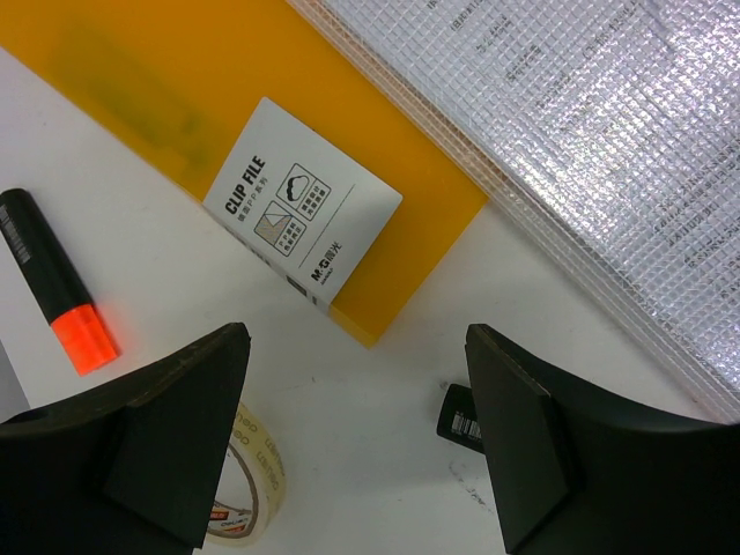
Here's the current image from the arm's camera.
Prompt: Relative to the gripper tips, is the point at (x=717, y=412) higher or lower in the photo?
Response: lower

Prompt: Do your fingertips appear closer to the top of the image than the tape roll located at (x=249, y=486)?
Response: yes

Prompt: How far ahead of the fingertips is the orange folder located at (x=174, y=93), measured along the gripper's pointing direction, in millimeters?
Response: 104

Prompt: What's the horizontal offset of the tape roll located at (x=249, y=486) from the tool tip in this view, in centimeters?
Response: 5.8 to the left

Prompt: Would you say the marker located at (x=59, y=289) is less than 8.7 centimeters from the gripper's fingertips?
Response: no

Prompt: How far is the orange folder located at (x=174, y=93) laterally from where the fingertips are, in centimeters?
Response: 8.0 to the left

